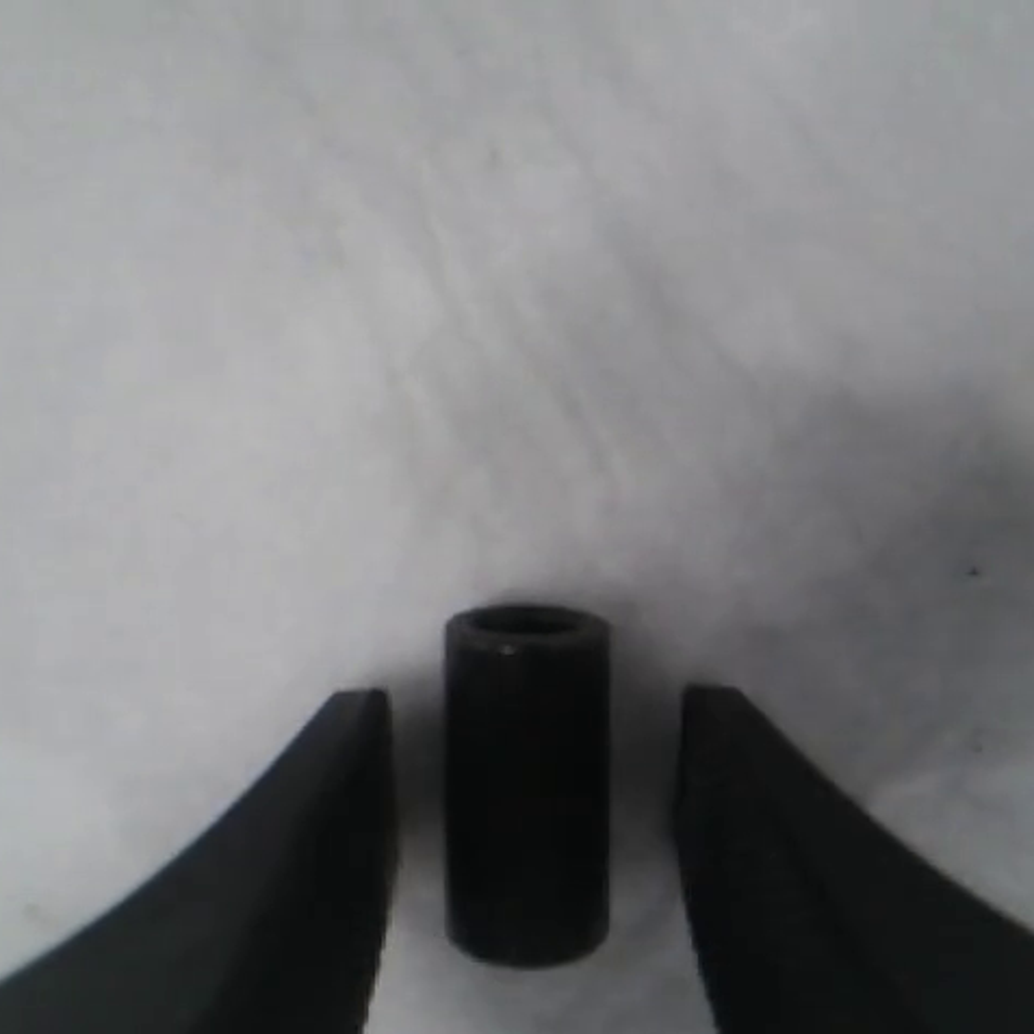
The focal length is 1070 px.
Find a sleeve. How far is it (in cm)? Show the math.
Position in the image: (527, 816)
Edge pixels: (526, 605), (526, 967)
Span in pixels = 967 - 605 = 362 px
Actual span ~ 3.8 cm
Depth = focal length * actual span / span in pixels = 1070 * 3.8 / 362 = 11.2 cm
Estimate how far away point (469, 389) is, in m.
0.122
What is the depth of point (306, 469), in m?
0.123
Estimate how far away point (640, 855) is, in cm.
12.6
